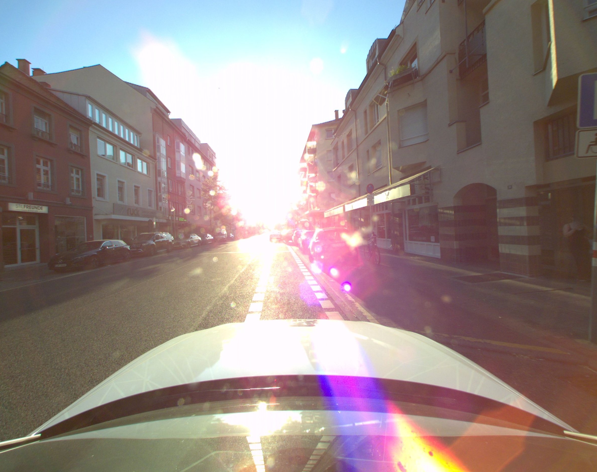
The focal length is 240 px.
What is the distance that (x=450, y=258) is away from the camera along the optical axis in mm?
9168

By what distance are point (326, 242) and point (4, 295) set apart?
9957 mm

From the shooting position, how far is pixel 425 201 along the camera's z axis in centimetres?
1230

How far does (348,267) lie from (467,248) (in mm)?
4376

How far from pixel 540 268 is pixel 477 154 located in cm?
371

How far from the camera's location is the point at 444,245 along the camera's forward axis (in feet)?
30.6

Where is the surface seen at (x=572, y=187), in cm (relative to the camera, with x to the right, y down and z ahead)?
(713, -125, 646)

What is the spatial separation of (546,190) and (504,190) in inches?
56.2

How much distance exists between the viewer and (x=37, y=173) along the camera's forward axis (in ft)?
45.2

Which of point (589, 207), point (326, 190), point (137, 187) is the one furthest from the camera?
point (326, 190)

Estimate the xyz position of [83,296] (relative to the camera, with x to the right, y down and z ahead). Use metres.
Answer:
(-5.38, 1.49, 6.08)

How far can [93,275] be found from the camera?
9.75 m

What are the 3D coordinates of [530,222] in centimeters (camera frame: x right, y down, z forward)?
(589, -34, 634)

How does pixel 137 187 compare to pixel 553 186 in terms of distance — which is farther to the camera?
pixel 137 187

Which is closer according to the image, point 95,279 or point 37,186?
point 95,279

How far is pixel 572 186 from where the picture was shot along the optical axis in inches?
254

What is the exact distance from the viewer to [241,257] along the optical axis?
44.4 ft

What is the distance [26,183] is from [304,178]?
39.1 meters

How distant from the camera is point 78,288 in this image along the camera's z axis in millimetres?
7291

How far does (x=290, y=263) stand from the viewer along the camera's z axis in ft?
36.2

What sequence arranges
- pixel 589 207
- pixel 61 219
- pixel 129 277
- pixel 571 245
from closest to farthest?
pixel 571 245
pixel 589 207
pixel 129 277
pixel 61 219

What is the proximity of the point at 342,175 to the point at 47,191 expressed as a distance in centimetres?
2123

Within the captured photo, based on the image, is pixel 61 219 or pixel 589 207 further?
pixel 61 219
